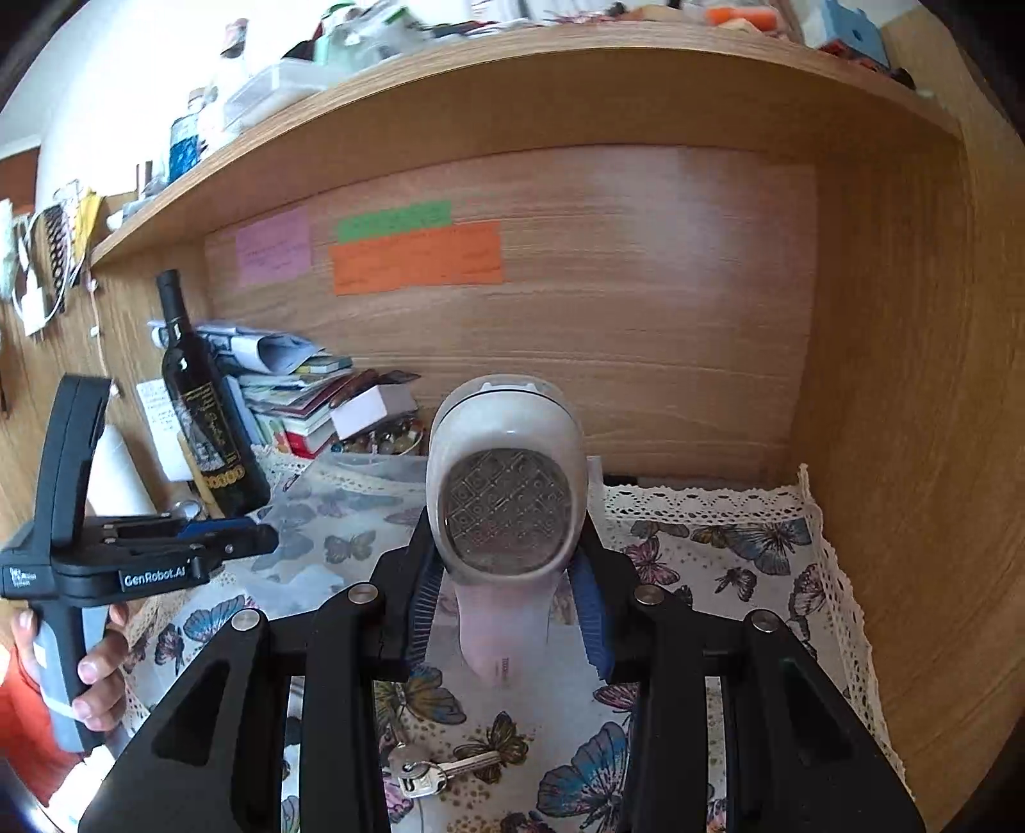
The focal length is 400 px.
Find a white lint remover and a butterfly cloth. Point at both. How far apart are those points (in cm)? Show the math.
White lint remover: pixel (507, 498), depth ≈ 9.8 cm
Butterfly cloth: pixel (724, 550), depth ≈ 28.8 cm
Gap in the image plane ≈ 20.8 cm
Depth gap = 28.8 - 9.8 = 19.0 cm
Total distance = √(gap in the image plane² + depth gap²) = √(20.8² + 19.0²) = 28.2 cm
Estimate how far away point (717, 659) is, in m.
0.059
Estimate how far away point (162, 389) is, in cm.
36.0
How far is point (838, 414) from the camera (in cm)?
24.0
